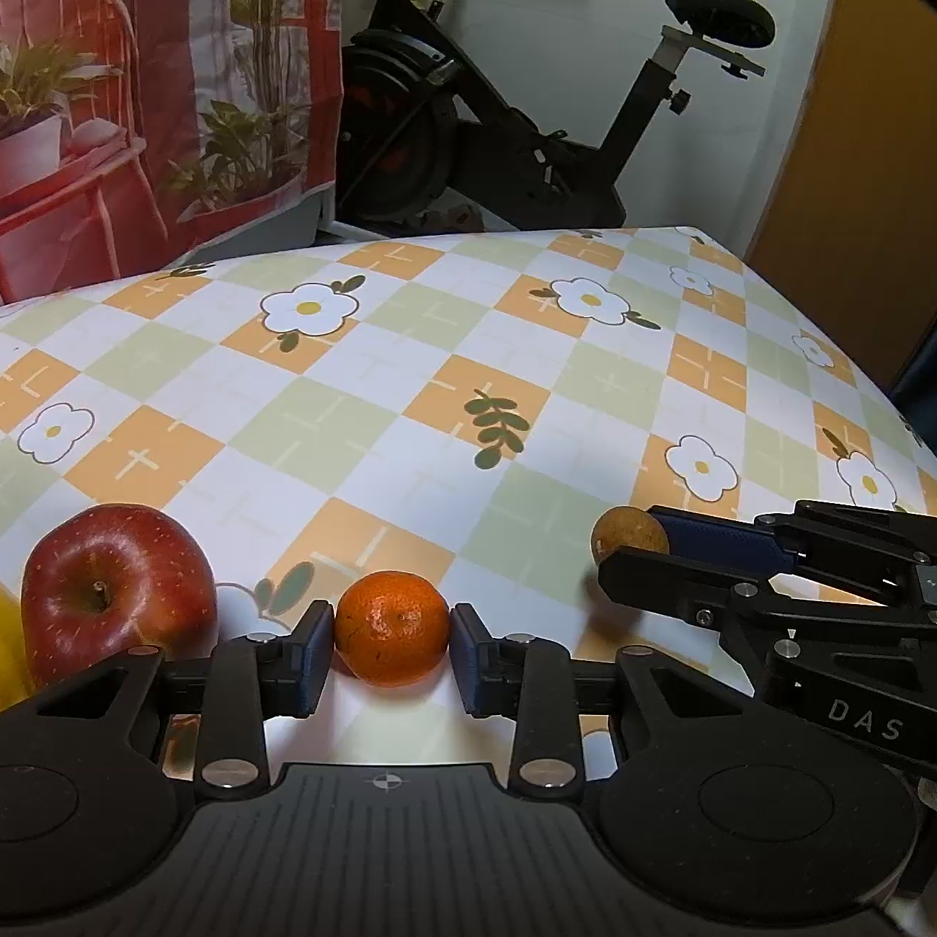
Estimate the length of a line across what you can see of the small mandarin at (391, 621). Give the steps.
Actual size ≈ 3.6 cm
Endpoints: (391, 571), (391, 686)
Size in the image = 686 - 571 = 115 px
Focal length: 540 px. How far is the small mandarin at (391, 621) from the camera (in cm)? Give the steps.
Depth = focal length · actual size / size in the image = 540 · 3.6 / 115 = 16.9 cm
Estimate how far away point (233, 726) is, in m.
0.07
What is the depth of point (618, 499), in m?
0.22
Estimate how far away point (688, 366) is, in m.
0.29
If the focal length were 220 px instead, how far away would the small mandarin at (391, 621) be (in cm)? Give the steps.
Depth = focal length · actual size / size in the image = 220 · 3.6 / 115 = 6.9 cm
